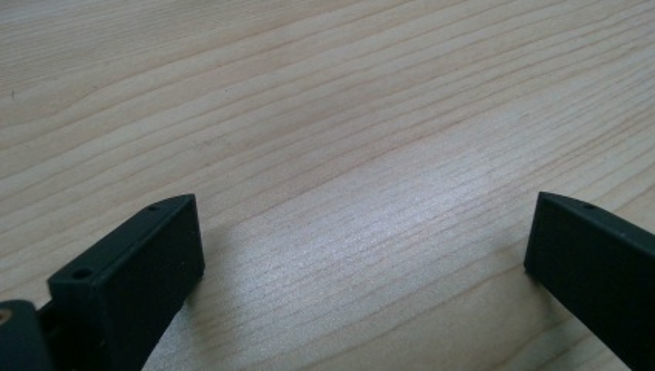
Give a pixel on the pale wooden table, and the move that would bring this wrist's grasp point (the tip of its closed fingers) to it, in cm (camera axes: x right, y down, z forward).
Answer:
[309, 93], offset (-1.7, -4.5, 2.2)

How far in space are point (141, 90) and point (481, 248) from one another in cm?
14.0

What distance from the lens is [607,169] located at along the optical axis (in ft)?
0.398

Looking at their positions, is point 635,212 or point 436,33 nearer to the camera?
point 635,212

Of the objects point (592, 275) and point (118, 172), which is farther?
point (118, 172)

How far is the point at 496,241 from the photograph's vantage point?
10.9 centimetres

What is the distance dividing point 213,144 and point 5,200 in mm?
71

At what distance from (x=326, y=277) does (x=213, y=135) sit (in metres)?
0.067

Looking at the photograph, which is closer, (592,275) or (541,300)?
(592,275)

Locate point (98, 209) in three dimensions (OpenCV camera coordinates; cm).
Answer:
(-7.7, 0.8, 11.2)

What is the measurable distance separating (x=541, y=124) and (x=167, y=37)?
16.1 cm

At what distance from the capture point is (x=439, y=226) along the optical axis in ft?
0.365

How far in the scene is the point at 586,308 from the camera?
0.241ft

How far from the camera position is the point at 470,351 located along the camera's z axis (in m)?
0.095

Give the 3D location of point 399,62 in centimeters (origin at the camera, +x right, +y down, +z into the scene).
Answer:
(3.1, -5.3, 14.4)

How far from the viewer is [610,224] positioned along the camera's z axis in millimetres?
68

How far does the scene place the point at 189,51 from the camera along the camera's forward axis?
144 millimetres

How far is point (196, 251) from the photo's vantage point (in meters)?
0.085
